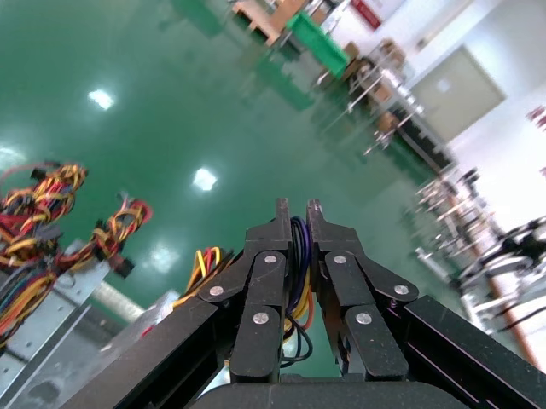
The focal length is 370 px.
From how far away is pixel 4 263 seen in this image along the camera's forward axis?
1.309 feet

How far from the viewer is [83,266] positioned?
1.627 ft

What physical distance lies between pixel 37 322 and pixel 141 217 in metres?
0.21

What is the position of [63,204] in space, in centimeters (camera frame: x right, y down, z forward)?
(-28.5, 0.1, 50.5)

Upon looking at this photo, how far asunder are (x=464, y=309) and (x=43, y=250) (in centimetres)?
434.2

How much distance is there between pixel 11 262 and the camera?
0.40 meters

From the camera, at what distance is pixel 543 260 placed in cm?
367.6

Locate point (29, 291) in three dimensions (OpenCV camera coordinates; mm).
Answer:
(-241, 87, 365)

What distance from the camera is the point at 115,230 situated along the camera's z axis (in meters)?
0.52

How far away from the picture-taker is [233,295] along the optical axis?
0.320 feet

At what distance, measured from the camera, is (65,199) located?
1.670ft

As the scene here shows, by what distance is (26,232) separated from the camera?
447mm

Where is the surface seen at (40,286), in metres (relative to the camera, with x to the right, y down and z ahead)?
(-0.236, 0.084, 0.375)

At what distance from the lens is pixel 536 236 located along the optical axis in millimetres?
3673
